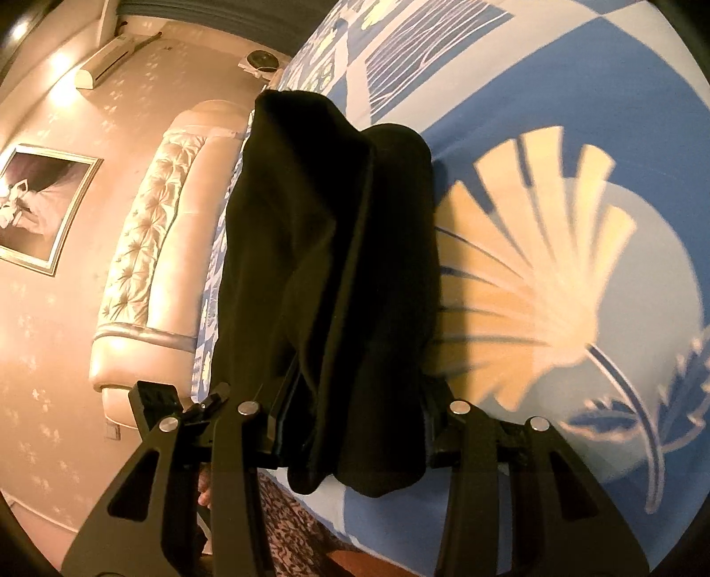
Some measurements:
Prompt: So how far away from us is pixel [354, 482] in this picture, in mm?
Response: 86 millimeters

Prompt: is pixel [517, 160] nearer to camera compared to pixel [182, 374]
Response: Yep

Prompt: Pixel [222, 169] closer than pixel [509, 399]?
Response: Nope

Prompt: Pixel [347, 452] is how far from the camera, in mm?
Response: 87 millimeters

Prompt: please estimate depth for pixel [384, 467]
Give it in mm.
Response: 83 millimeters

